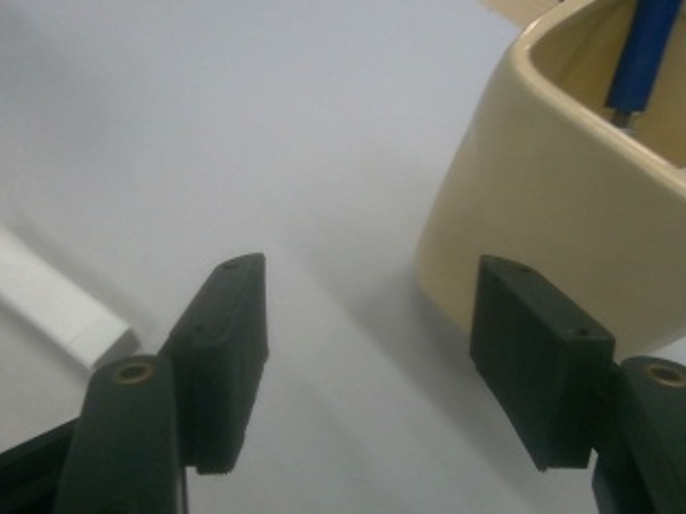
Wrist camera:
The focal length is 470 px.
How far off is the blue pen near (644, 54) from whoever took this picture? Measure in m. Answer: 0.140 meters
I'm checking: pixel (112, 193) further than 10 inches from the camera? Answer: No
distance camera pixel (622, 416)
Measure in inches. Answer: 2.6 inches
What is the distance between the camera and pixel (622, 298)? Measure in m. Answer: 0.122 meters
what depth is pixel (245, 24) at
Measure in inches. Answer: 11.5 inches
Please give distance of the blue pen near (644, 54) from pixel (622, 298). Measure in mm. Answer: 75 millimeters
